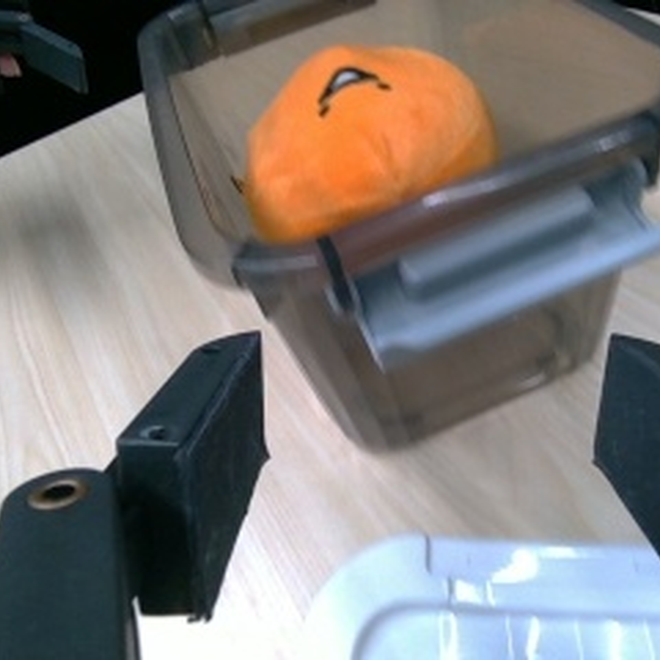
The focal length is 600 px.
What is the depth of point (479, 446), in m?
0.249
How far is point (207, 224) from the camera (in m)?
0.165
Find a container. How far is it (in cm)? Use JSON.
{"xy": [435, 309], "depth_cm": 16.3}
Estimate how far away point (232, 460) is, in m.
0.084
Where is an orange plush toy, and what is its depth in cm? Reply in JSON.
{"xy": [372, 130], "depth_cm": 23.3}
